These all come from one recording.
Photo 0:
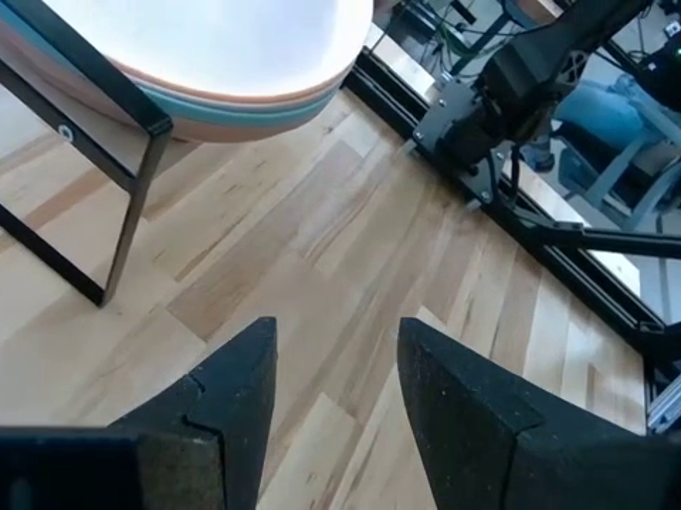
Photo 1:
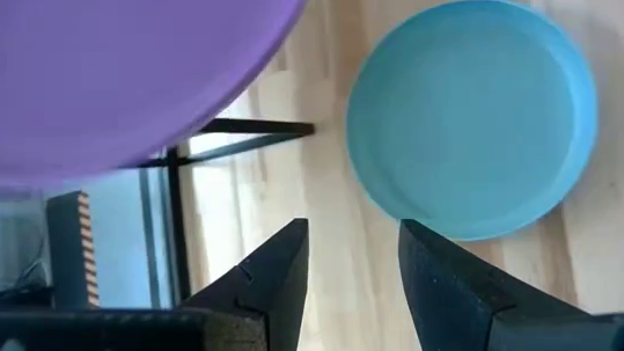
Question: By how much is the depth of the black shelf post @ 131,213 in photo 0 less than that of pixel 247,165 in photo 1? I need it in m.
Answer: 0.227 m

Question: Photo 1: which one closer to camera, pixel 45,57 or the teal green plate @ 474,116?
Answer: pixel 45,57

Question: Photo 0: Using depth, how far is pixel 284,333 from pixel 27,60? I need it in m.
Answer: 0.240 m

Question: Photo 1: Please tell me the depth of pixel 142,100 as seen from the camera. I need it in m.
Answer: 0.143 m

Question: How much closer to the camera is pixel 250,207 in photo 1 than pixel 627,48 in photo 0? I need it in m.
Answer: 1.143 m

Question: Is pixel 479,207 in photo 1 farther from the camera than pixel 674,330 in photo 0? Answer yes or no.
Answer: no

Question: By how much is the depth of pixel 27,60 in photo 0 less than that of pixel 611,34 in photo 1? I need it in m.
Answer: 0.077 m

